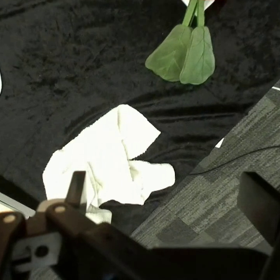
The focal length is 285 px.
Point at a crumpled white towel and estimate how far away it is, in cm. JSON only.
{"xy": [101, 156], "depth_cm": 51.2}
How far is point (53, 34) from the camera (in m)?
0.461
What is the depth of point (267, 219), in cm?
13.3
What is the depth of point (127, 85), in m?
0.469
